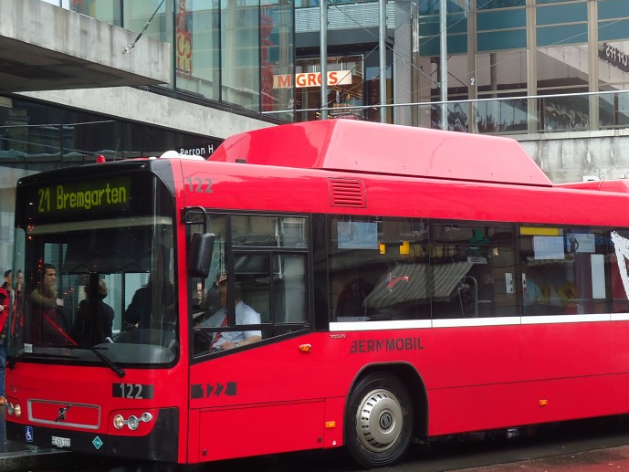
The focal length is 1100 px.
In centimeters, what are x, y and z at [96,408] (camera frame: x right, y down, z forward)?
(-182, 145, 941)

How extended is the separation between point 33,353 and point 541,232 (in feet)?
18.1

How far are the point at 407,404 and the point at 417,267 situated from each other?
1365 millimetres

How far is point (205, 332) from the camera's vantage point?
9347 mm

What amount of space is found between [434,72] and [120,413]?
30.5 metres

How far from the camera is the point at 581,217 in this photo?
12.4 meters

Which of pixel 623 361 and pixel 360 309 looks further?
pixel 623 361

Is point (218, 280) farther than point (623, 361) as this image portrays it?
No

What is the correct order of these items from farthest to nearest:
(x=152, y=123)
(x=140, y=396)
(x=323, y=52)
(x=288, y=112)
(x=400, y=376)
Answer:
(x=323, y=52)
(x=288, y=112)
(x=152, y=123)
(x=400, y=376)
(x=140, y=396)

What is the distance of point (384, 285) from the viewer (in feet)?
34.8

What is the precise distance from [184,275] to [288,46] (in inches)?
631

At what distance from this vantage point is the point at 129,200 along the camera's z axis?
944 centimetres

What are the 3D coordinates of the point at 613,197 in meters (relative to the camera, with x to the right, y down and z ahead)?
(3.57, -0.46, 12.95)

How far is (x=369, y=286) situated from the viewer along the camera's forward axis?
10.5 m

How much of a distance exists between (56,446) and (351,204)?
3415mm

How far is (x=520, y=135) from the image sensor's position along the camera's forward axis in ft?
85.9

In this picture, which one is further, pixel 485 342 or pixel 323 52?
pixel 323 52

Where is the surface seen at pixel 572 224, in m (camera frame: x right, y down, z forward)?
(2.94, -0.13, 12.36)

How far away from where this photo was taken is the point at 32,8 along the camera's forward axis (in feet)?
40.1

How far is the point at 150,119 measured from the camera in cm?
1948

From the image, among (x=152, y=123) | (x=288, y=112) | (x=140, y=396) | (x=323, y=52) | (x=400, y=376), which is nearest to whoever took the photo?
(x=140, y=396)

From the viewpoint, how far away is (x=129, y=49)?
13.8m

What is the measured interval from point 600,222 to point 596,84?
1127 inches
